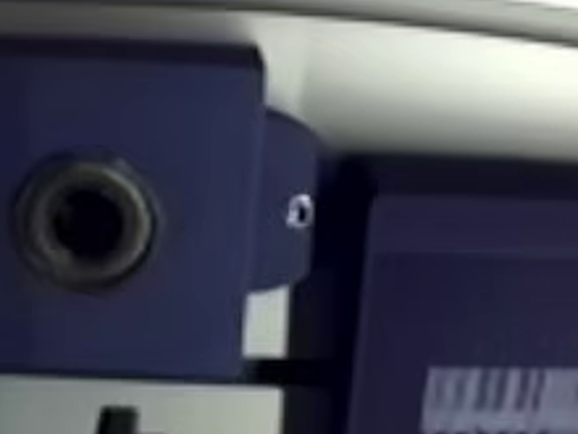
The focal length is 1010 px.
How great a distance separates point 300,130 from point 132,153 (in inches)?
1.65

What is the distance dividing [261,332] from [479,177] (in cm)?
7.1

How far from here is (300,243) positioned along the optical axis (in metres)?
0.242

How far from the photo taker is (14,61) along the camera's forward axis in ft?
0.683

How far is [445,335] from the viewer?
10.24 inches

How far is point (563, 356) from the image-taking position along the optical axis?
266 millimetres

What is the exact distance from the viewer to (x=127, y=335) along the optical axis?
231 millimetres

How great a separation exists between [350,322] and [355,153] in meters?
0.041

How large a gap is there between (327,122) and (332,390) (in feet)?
0.222

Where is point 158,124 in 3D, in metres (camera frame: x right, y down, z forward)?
(-0.028, -0.020, 0.215)

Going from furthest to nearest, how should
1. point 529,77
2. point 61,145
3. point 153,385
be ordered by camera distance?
point 153,385 > point 529,77 > point 61,145

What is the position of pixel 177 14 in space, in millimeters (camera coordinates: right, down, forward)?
(-25, -47, 231)

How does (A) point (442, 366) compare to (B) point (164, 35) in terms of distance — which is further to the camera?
(A) point (442, 366)

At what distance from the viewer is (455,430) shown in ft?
0.888

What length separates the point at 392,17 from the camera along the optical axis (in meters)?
0.241

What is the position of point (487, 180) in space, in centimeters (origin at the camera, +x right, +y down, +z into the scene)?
(4.6, -0.9, 23.3)

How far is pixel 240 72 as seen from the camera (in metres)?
0.213

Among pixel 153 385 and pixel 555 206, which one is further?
pixel 153 385

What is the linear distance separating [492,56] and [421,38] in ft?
0.060

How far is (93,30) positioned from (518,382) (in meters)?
0.144

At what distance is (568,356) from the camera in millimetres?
266

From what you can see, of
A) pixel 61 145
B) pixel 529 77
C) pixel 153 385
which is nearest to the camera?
pixel 61 145

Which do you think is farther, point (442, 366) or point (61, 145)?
point (442, 366)
